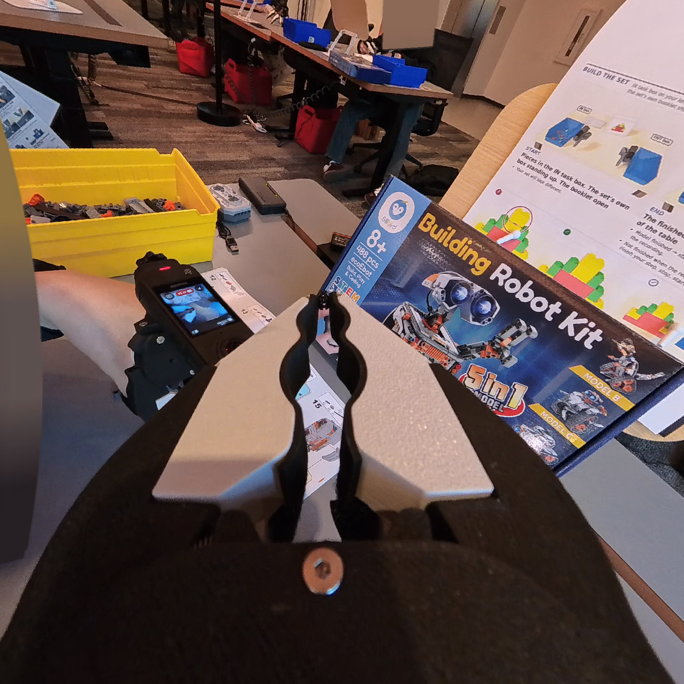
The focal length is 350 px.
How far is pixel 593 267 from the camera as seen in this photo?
1.163ft

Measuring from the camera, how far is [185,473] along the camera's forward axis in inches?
2.66

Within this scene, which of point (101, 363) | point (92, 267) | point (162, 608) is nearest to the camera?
point (162, 608)

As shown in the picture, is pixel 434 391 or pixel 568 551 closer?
pixel 568 551

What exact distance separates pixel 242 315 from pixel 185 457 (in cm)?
43.8

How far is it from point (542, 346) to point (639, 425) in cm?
13.0

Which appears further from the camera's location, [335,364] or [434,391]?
[335,364]

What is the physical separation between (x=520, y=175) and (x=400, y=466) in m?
0.420

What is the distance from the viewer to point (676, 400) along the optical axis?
0.324m

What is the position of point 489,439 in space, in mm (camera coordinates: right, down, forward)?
(31, 21, 77)

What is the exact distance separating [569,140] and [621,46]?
0.269ft

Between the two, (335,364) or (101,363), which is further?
(335,364)

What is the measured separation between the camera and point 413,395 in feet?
0.285

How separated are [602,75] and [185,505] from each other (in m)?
0.477

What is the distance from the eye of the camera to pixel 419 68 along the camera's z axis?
2010 mm

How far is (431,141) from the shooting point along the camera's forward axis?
3.972 metres

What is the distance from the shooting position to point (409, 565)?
0.053m

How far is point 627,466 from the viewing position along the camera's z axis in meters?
0.490

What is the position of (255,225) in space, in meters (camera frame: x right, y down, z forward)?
(-0.176, -0.232, 0.673)

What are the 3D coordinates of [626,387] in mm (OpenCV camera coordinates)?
(221, 35, 285)

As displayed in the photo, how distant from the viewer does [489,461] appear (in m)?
0.072

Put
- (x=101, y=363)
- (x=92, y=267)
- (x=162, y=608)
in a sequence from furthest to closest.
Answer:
(x=92, y=267), (x=101, y=363), (x=162, y=608)
